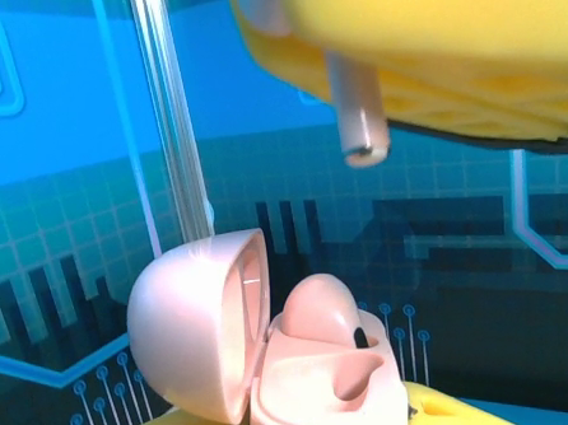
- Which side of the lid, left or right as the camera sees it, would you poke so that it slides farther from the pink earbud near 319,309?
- right
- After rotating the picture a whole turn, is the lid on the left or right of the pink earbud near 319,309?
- left
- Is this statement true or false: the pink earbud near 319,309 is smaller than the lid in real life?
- true
